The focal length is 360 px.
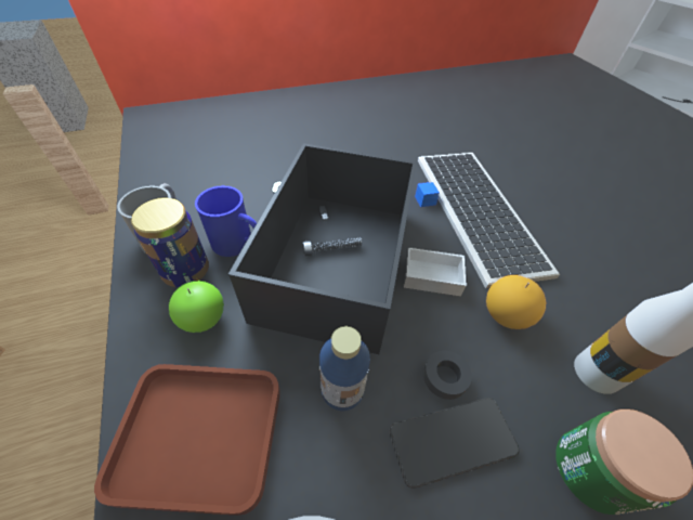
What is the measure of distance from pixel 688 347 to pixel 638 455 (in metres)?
0.128

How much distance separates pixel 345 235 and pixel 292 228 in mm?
97

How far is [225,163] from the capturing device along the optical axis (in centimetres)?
78.1

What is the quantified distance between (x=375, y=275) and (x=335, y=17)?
2.451 ft

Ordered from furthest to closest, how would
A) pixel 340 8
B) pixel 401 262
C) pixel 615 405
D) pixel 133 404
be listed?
1. pixel 340 8
2. pixel 401 262
3. pixel 615 405
4. pixel 133 404

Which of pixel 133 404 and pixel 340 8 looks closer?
pixel 133 404

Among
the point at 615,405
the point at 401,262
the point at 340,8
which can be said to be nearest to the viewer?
the point at 615,405

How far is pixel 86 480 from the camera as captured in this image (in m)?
1.031

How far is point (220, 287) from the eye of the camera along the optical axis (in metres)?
0.567

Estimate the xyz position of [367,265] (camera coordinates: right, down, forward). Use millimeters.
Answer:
(36, 10, 603)

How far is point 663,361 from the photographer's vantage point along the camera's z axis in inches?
15.74

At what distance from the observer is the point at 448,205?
0.694 metres

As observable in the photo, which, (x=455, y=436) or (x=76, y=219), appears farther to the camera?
(x=76, y=219)

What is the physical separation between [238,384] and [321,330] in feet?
0.415

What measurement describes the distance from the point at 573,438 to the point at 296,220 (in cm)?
51.0

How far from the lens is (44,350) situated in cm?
128.0

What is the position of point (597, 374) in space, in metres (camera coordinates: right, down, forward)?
(0.326, 0.148, 0.463)

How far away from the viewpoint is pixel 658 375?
19.61 inches

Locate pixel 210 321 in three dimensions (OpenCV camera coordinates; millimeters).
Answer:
(-186, 84, 487)

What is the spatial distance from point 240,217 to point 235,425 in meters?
0.297

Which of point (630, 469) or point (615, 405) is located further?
point (615, 405)

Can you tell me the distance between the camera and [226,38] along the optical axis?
2.898ft

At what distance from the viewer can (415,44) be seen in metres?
1.059
